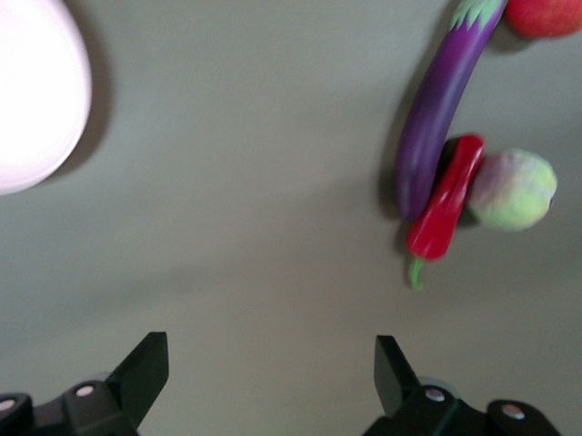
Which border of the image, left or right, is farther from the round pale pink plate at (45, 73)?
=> right
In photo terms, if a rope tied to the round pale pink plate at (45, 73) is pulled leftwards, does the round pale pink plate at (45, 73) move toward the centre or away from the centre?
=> away from the centre
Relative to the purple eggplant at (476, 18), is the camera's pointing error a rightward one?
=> no
